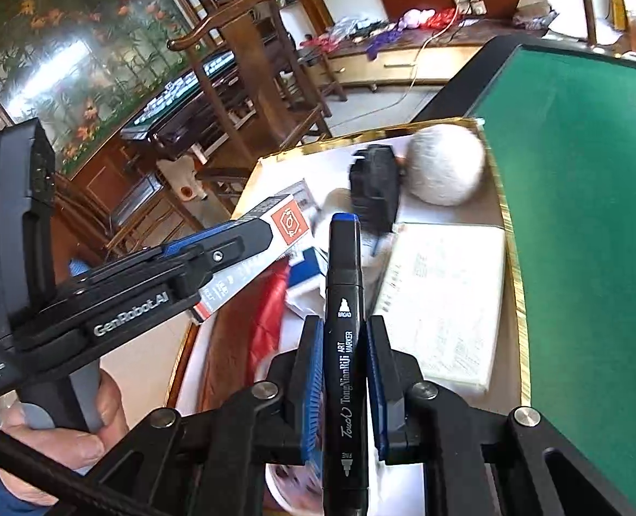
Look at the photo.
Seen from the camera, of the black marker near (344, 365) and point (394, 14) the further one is point (394, 14).
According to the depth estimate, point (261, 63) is 0.89 meters from the camera.
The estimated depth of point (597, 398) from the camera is 0.13 meters.
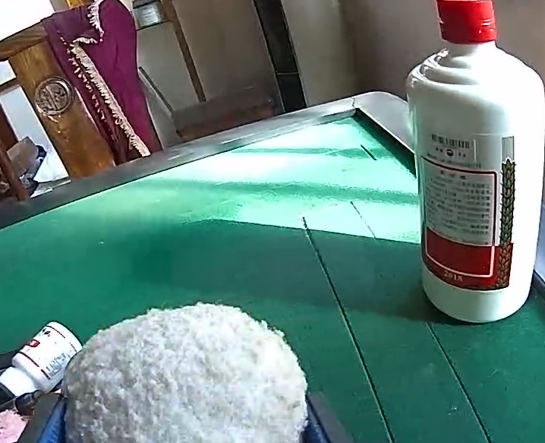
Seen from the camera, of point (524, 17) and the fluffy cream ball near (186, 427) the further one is point (524, 17).
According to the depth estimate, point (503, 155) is 0.22 meters from the camera.
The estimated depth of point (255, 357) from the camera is 0.11 meters.
